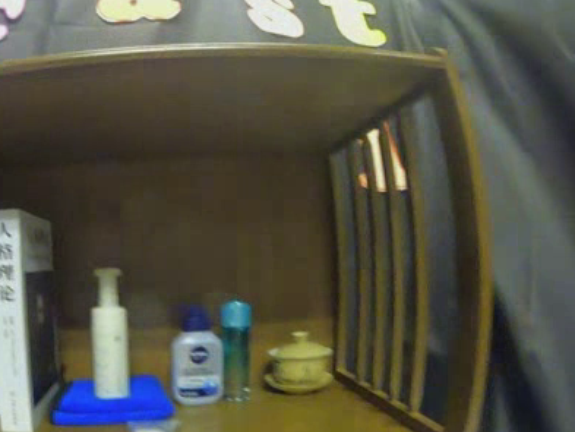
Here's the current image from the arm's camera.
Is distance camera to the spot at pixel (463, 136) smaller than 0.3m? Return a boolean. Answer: false
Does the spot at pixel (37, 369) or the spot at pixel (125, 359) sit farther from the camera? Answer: I think the spot at pixel (125, 359).
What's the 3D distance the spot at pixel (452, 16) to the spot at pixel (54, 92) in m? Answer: That's roughly 1.464m.
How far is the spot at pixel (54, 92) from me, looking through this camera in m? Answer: Roughly 0.386m.
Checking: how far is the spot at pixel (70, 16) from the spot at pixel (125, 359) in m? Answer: 1.113m
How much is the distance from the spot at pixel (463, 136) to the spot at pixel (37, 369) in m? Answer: They're about 0.501m apart.
